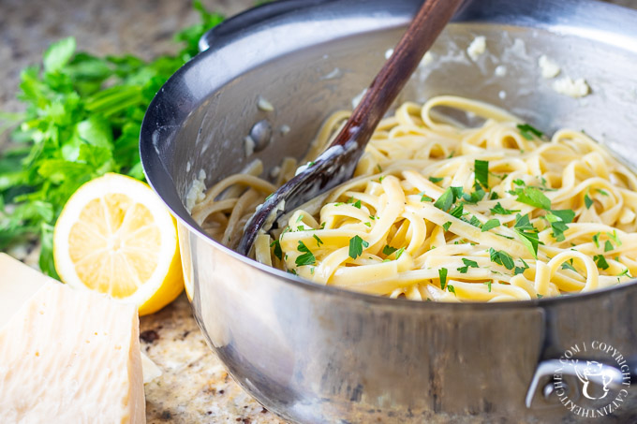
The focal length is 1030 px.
Of the lemon wedge @ (119, 242) and the spot at pixel (290, 143), the one in front from the camera's view is the lemon wedge @ (119, 242).
The actual distance between the lemon wedge @ (119, 242) and the spot at pixel (299, 47) is close to 14.2cm.
The distance between the camera and the spot at pixel (70, 246) comes out to 51.3cm.
A string stretched from the spot at pixel (290, 143) to the spot at pixel (70, 246) would measure 14.2cm.
Along the camera's viewing axis, the spot at pixel (299, 47) is 55.1cm out.
In this image, the depth of the spot at pixel (584, 240) is roughly 52.2cm.
